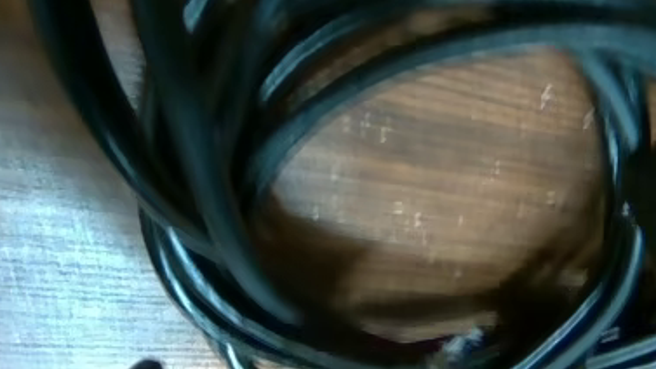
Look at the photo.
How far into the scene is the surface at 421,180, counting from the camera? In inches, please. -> 4.3 inches
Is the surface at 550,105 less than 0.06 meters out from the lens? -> nope
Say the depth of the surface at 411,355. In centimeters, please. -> 13.4 centimeters
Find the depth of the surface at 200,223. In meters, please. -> 0.090 meters
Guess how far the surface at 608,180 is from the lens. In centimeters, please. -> 12.4 centimeters
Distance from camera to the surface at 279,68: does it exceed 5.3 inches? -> nope
